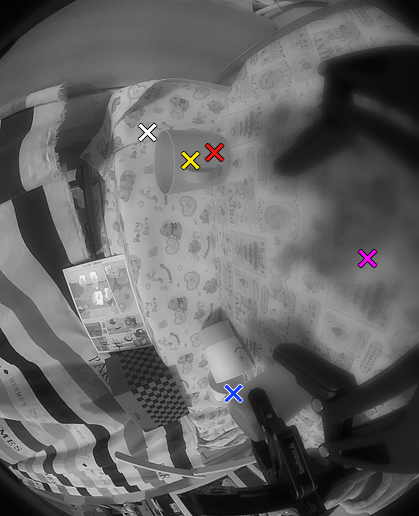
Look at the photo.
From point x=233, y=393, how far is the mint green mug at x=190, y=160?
Going straight from point x=233, y=393 to the mint green mug at x=190, y=160 covers 267 millimetres.
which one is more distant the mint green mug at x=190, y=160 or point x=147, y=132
In this photo, of the mint green mug at x=190, y=160 and point x=147, y=132, the more distant one is point x=147, y=132.
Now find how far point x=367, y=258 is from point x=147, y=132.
A straight line from point x=147, y=132 to point x=367, y=258 would be 324 millimetres long.
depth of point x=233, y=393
The camera is separated from point x=233, y=393 by 180 millimetres.
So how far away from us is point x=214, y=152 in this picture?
Point x=214, y=152 has a depth from the camera of 224 millimetres.
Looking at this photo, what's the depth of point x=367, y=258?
The depth of point x=367, y=258 is 131 millimetres.
